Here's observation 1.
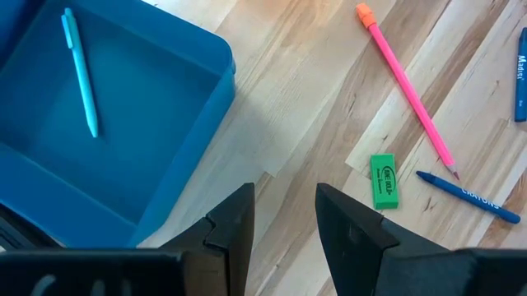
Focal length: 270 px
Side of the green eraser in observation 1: right.
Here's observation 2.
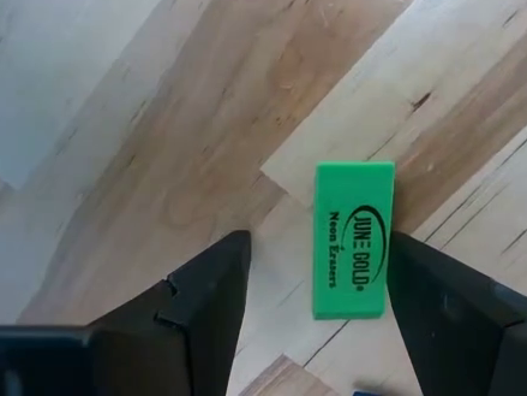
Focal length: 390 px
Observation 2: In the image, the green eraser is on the right.
